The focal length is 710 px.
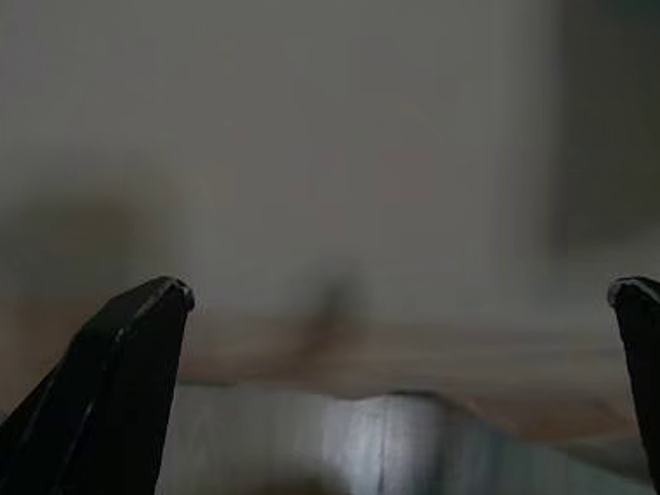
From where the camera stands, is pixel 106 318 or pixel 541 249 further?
pixel 541 249

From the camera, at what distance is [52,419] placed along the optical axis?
0.242 ft

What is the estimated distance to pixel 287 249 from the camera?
0.236 m

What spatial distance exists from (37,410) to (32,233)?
0.169 metres

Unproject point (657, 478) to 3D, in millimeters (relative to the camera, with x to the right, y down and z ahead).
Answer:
(43, 30, 91)

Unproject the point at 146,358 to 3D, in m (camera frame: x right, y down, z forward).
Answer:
(-0.023, 0.014, 0.092)

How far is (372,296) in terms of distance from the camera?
237 millimetres

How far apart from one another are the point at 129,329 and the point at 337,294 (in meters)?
0.153

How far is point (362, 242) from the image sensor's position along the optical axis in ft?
0.781

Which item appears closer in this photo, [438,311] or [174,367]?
[174,367]

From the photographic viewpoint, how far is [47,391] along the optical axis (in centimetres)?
8.0

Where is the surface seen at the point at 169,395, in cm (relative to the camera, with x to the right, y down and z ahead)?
(-2.3, 2.1, 10.3)

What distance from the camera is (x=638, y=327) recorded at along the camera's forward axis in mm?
101

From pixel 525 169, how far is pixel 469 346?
0.064 meters

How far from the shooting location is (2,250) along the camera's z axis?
229 mm

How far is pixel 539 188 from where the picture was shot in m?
0.243

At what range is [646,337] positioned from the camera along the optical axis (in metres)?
0.098

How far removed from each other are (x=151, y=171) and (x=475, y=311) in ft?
0.387

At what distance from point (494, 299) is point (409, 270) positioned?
3.1 cm

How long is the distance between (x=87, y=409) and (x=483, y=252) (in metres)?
0.182
